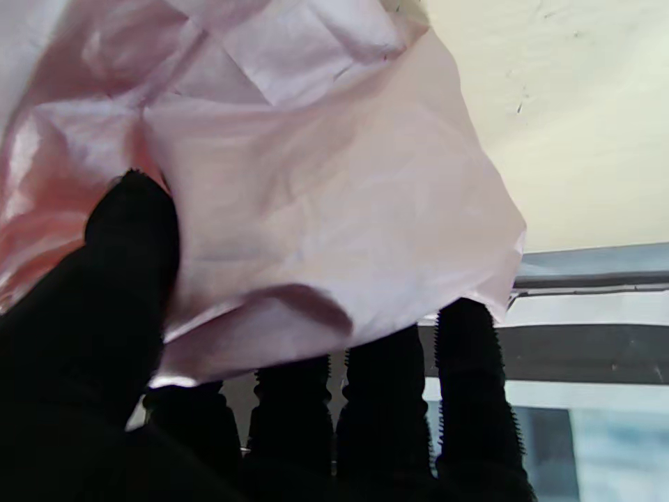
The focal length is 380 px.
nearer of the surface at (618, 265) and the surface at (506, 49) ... the surface at (506, 49)
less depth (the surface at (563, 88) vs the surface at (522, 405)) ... the surface at (563, 88)
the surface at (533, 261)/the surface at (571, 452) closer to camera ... the surface at (571, 452)
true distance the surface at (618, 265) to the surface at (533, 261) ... 8.4cm
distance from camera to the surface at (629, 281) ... 44.1cm
